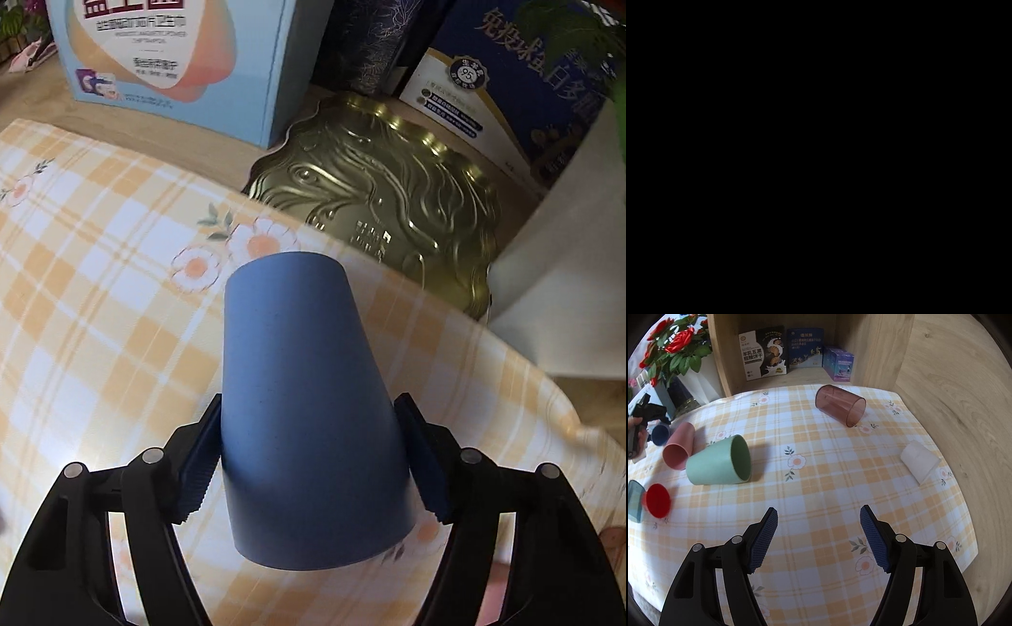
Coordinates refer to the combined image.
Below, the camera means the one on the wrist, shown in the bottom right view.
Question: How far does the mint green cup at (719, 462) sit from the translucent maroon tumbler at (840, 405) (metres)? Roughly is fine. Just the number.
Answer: 0.23

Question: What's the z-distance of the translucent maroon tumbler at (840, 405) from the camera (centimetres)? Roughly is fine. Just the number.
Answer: 26

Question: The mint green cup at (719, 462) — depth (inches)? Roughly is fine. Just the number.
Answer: 6

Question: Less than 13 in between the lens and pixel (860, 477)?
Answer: yes

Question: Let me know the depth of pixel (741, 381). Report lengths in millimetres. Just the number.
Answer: 403

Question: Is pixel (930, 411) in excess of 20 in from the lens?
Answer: no

